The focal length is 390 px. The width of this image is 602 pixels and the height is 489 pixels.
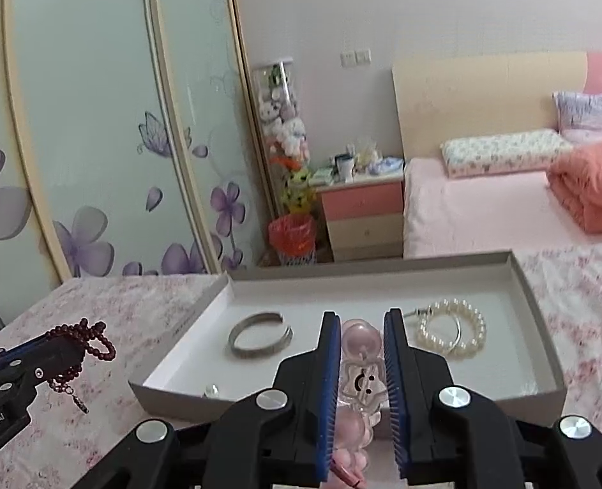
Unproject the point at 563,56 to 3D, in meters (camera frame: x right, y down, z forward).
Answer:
(1.444, -1.064, 1.670)

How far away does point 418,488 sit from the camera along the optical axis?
190 millimetres

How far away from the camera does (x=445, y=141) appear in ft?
6.698

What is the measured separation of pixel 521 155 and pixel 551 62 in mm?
731

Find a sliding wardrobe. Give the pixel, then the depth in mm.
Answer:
(44,96), 961 mm

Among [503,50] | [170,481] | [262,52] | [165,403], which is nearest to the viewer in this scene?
[170,481]

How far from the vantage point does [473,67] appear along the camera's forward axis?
1.863 m

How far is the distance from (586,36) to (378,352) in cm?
252.2

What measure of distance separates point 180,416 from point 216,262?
1.572 metres

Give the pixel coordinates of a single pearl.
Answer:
(211, 390)

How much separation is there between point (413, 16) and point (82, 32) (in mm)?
1715

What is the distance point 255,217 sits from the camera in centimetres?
231.5

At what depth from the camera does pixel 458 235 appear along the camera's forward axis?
1.185 m

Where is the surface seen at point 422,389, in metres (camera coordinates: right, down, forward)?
(0.026, 0.033, 0.081)

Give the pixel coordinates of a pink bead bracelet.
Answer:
(360,383)

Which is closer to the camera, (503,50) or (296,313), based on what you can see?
(296,313)

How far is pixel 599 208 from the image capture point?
0.924 m

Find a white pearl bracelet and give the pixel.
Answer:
(452, 326)

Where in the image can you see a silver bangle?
(259,340)

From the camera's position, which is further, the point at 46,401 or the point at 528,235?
the point at 528,235

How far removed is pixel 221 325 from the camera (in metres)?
0.418

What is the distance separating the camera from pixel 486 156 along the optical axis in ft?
5.396
